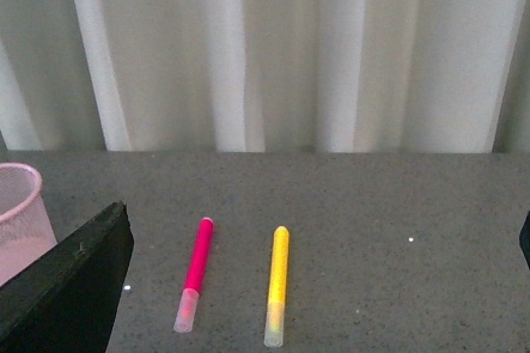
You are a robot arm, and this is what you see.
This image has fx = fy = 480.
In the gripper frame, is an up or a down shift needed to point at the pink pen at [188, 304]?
down
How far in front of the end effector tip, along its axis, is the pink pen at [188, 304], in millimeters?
207 millimeters
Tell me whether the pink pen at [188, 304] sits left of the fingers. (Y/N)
Y
